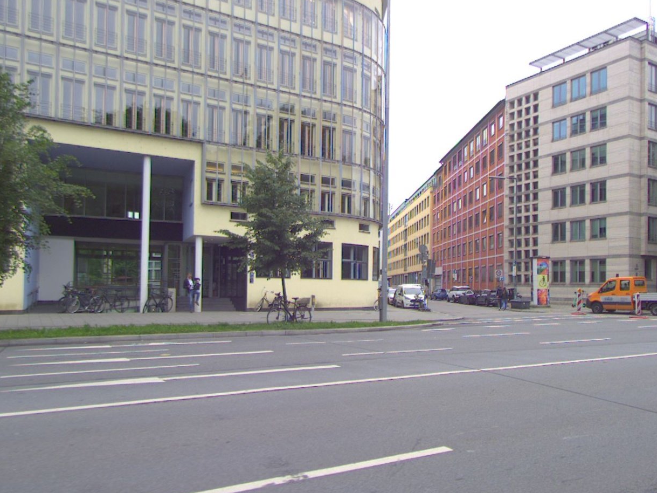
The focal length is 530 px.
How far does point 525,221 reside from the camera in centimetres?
5147

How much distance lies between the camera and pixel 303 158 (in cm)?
2827

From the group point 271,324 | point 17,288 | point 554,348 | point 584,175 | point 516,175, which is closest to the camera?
point 554,348

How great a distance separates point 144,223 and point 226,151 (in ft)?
16.9

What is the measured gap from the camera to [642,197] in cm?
4360

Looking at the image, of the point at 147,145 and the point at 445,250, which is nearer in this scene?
the point at 147,145

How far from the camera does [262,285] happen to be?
87.8ft

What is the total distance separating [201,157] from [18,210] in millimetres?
12273

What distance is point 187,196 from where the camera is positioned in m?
26.8

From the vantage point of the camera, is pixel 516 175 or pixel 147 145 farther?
pixel 516 175

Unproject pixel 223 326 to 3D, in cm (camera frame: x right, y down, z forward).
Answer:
(-305, 224, 1533)

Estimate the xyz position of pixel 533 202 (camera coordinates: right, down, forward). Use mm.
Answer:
(19665, -4055, 51107)

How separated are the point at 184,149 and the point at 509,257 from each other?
3759cm

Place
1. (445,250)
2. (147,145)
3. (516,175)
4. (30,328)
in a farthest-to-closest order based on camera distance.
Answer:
(445,250), (516,175), (147,145), (30,328)

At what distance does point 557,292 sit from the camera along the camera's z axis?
157ft

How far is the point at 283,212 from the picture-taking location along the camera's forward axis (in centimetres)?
1736

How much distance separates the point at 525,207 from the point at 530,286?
45.7 ft

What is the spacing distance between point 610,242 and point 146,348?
42.9 m

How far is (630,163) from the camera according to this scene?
43.6 m

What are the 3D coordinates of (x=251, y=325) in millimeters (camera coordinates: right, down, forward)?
(-2308, 2278, 15773)

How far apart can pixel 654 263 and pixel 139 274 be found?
44554 millimetres

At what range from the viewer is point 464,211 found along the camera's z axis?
67903mm

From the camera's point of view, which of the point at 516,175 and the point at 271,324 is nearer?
the point at 271,324
